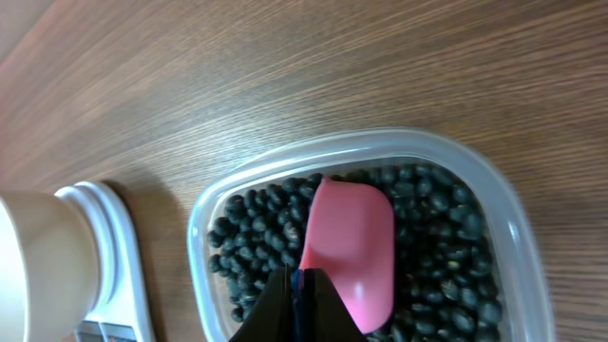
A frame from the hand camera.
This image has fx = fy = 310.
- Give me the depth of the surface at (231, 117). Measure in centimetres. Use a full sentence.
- The camera sees the surface at (231, 117) at a depth of 25.2 centimetres.
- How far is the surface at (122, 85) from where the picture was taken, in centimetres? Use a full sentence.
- The camera sees the surface at (122, 85) at a depth of 33.3 centimetres.
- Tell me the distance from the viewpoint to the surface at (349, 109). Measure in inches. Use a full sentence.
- Along the camera's viewing axis, the surface at (349, 109) is 7.8 inches out.
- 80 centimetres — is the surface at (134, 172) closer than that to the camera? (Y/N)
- Y
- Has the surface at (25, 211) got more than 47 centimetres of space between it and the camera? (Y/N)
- N
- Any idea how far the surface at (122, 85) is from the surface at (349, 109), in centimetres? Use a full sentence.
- Between the surface at (122, 85) and the surface at (349, 109), the distance is 26.7 centimetres.
